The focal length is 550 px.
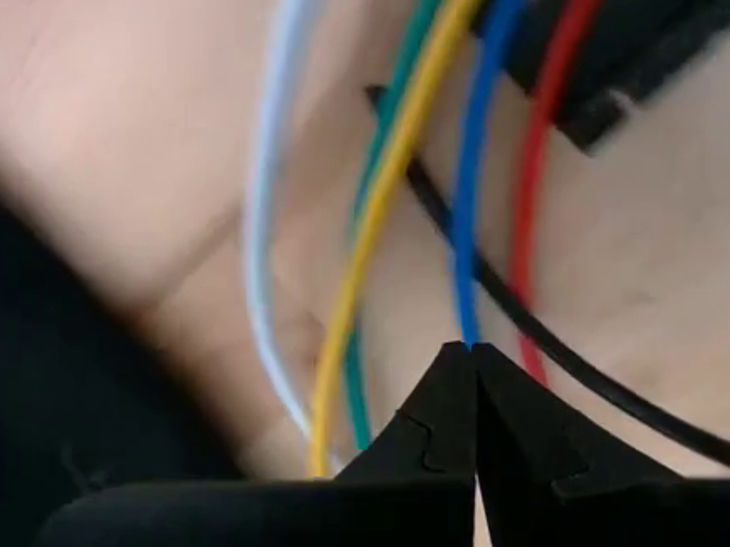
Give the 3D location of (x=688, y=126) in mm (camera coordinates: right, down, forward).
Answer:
(67, -31, 106)

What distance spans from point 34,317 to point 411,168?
0.315 ft

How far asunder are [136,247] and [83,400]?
0.04 metres

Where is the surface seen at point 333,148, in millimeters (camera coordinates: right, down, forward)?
(-7, -28, 122)

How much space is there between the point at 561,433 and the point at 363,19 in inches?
3.51

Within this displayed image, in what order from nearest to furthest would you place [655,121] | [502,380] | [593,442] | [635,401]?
1. [593,442]
2. [502,380]
3. [655,121]
4. [635,401]

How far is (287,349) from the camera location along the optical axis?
144 mm

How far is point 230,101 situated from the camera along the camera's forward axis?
123mm

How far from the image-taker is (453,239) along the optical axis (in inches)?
4.79

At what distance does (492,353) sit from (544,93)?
54mm

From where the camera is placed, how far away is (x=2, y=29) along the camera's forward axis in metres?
0.13

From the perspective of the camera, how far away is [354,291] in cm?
12.5

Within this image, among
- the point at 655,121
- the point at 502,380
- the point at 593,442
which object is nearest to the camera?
the point at 593,442

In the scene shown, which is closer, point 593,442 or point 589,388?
point 593,442

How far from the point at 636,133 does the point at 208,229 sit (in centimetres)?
10.0

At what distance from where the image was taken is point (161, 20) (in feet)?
0.39

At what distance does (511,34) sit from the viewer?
0.346 feet

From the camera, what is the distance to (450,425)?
0.226 ft

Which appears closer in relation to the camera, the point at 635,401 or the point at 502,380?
the point at 502,380

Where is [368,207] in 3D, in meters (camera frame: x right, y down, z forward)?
(0.001, -0.014, 0.118)

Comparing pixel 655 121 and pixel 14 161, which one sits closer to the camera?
pixel 655 121

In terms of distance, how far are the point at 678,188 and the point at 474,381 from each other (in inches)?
2.66

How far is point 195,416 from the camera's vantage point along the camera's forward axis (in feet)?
0.50
